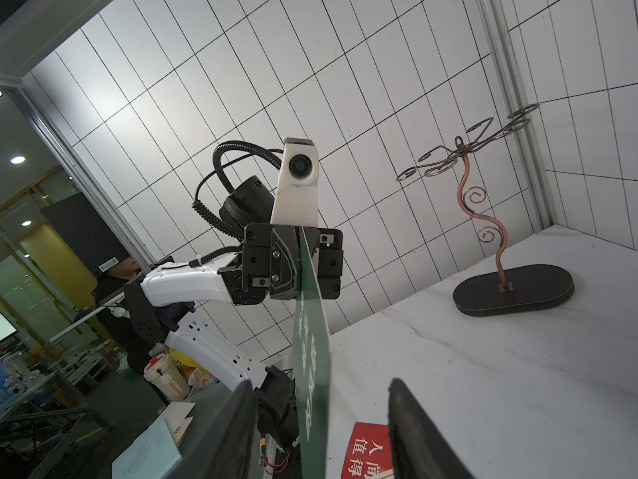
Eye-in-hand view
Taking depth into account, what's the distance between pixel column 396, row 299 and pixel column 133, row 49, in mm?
Roughly 913 mm
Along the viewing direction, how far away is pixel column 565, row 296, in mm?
Roughly 496 mm
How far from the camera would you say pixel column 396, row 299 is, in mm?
Roughly 820 mm
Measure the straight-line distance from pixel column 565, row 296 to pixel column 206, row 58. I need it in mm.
Roughly 893 mm
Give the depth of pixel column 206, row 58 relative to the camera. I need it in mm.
Roughly 635 mm
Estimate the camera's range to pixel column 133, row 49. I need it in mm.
Roughly 632 mm
